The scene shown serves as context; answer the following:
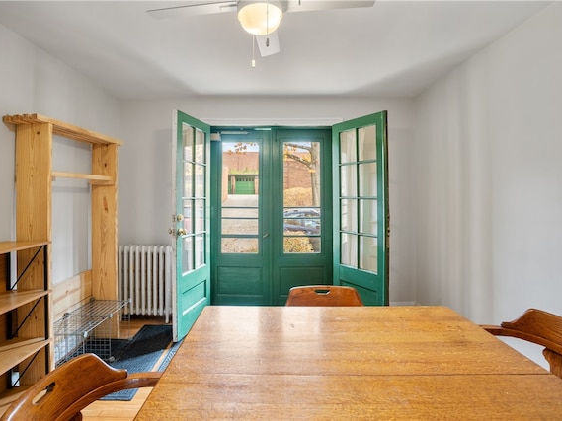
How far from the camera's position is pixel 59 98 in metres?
2.38

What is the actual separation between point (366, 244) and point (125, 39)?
263cm

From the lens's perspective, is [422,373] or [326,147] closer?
[422,373]

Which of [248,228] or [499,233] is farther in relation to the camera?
[248,228]

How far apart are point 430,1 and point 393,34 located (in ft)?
1.13

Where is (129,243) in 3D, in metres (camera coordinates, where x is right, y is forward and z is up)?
(-1.69, 3.24, -0.36)

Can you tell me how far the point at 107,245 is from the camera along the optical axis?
267cm

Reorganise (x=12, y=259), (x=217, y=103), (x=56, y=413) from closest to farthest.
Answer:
(x=56, y=413), (x=12, y=259), (x=217, y=103)

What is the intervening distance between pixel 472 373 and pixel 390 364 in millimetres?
226

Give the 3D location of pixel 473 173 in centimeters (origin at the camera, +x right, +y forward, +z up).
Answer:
(156, 247, 30)

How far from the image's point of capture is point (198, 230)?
306cm

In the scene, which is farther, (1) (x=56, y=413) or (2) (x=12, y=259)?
(2) (x=12, y=259)

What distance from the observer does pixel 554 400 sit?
30.7 inches

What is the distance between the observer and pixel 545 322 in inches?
50.0

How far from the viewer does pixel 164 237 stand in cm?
323

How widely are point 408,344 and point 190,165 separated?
2497 mm

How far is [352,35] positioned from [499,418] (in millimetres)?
2210

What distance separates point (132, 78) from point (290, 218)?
6.97 feet

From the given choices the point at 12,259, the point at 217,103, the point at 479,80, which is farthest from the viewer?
the point at 217,103

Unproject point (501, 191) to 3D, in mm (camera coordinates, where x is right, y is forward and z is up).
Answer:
(1571, 2176, 134)

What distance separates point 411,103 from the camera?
3.38m

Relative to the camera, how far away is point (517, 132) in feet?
6.70

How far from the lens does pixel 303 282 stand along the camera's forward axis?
3.45 metres
